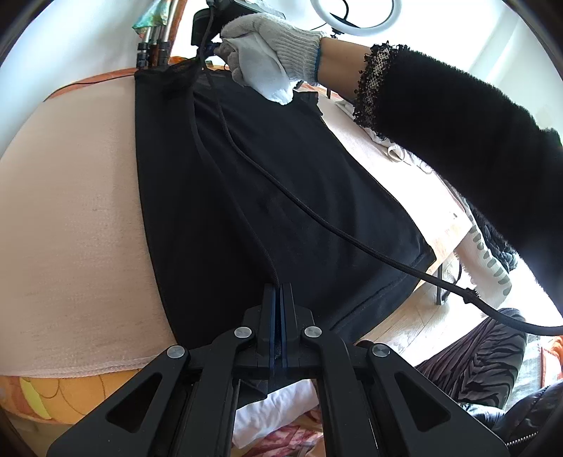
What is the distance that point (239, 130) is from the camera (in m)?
0.245

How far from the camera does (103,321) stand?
0.098 m

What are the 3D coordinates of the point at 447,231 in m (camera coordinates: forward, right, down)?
(0.357, 0.362, -0.004)

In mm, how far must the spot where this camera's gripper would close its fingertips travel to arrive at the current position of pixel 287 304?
34

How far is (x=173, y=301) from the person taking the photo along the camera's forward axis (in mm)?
124

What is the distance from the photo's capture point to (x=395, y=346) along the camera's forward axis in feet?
2.026

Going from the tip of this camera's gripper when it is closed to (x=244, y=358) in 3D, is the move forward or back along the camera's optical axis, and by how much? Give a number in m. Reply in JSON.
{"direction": "back", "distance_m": 0.064}

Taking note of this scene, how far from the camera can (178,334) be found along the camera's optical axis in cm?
11.5

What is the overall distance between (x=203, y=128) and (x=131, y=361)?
24.6 centimetres

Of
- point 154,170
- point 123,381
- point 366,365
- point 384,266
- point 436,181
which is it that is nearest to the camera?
point 366,365

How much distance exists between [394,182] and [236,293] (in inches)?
13.91

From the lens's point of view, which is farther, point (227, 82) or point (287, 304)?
point (227, 82)

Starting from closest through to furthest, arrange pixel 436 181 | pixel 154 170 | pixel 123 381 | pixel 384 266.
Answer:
pixel 123 381
pixel 154 170
pixel 384 266
pixel 436 181

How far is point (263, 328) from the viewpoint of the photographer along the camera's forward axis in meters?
0.080

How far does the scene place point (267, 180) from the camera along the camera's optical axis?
211mm

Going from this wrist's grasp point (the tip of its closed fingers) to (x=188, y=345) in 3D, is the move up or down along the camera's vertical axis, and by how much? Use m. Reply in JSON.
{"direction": "down", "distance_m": 0.035}

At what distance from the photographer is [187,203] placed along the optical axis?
16.4 centimetres

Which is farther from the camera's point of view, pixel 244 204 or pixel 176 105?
pixel 176 105

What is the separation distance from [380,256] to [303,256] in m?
0.083

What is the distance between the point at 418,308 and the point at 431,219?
0.608 metres

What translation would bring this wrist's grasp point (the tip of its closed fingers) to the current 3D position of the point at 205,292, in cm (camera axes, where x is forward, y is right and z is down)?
(0.3, -4.7, 0.4)

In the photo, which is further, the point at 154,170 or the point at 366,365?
the point at 154,170

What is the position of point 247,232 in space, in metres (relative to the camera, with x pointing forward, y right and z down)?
(0.162, -0.023, -0.001)

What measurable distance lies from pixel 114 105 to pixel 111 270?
0.910 ft

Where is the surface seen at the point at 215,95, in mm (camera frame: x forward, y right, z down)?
(283, -99, -221)

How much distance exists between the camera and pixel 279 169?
0.229m

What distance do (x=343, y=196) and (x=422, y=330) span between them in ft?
2.716
